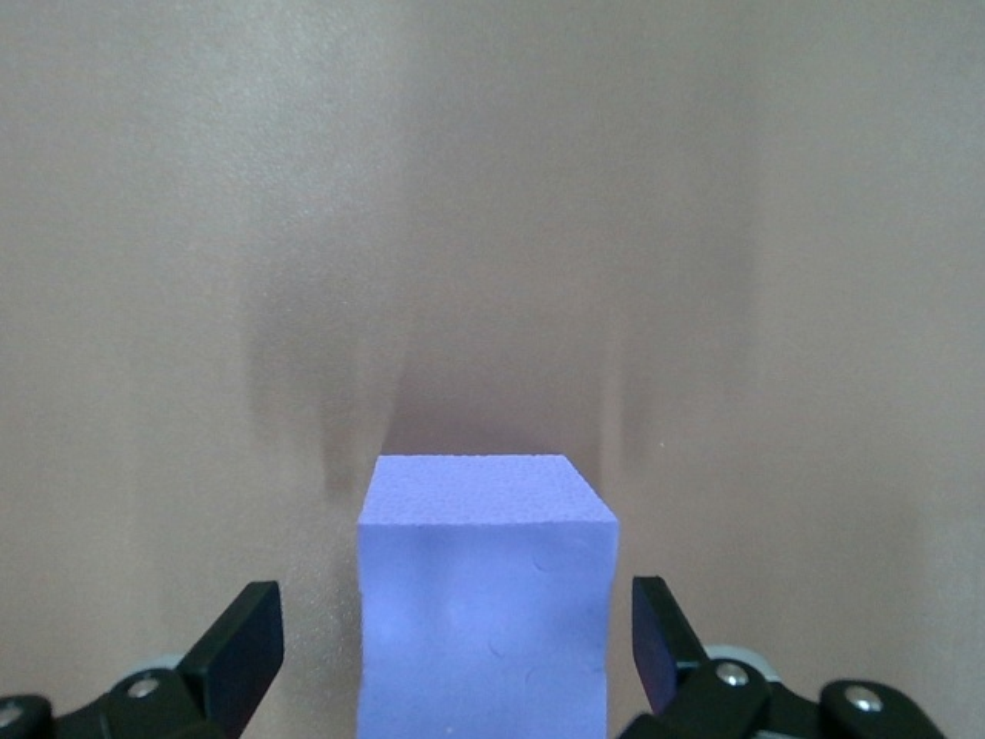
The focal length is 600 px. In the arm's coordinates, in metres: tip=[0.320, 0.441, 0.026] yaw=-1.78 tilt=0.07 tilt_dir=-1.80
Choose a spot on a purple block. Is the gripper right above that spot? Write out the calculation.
Purple block: at (487, 553)
Going straight down, the gripper lands at: (456, 588)
Gap right in the image ≈ 0.007 m
Gap up in the image ≈ 0.022 m
Image right, in the arm's axes = (cos(yaw), sin(yaw)) = (cos(-1.78), sin(-1.78)) = (-0.208, -0.978)
Image up, in the arm's axes = (-sin(yaw), cos(yaw)) = (0.978, -0.208)
Move = gap right × image right + gap up × image up = 0.007 × (-0.208, -0.978) + 0.022 × (0.978, -0.208) = (0.020, -0.011) m
New position = tip + move = (0.320, 0.441) + (0.020, -0.011) = (0.340, 0.430) m
Distance to move = √(0.020² + (-0.011)²) = 0.023 m
Lined up (within 0.02 m)? 0.023 ≥ 0.02, so no
